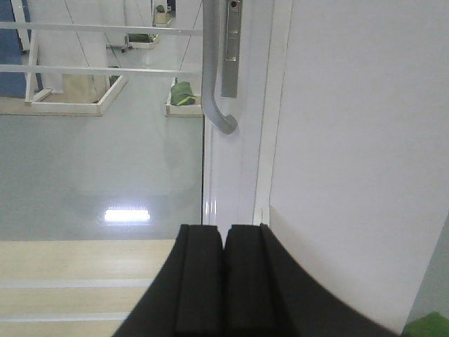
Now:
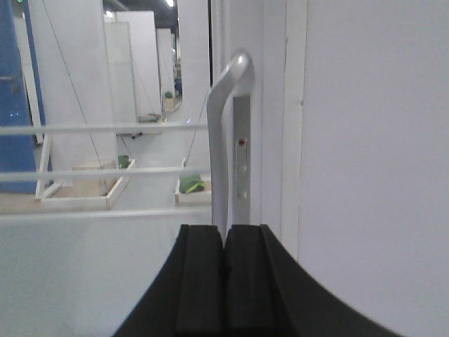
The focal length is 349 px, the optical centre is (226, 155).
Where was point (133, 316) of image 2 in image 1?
on the gripper
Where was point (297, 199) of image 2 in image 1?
[285, 70]
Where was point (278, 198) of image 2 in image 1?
[267, 67]
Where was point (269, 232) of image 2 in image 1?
on the gripper
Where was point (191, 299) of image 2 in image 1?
on the gripper
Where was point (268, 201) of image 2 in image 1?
[257, 70]
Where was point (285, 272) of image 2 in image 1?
on the gripper
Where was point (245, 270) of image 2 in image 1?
on the gripper
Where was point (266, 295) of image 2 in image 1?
on the gripper
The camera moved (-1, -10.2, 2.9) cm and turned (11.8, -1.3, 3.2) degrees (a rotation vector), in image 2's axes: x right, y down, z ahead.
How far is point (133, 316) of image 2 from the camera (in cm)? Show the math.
Same point in image 1: it moves with the camera, so can't triangulate
Estimated depth ≈ 7.4 cm
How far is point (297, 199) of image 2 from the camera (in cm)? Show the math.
Same point in image 1: (285, 70)
Lens distortion: small
With the camera's turn undone = (285, 70) rotated by (-11.8, 1.3, -3.2) degrees = (289, 140)
Parallax in y = 140 - 199 = -59 px
Pixels from centre = 140 - 155 = -15 px
Depth = (focal length · move down - pixels from centre · move ahead) / parallax = (349 · (-10.2) - (-15) · 2.9) / (-59) = (-3559.8 - (-43.5)) / (-59) = -3516.3 / (-59) = 59.6 cm
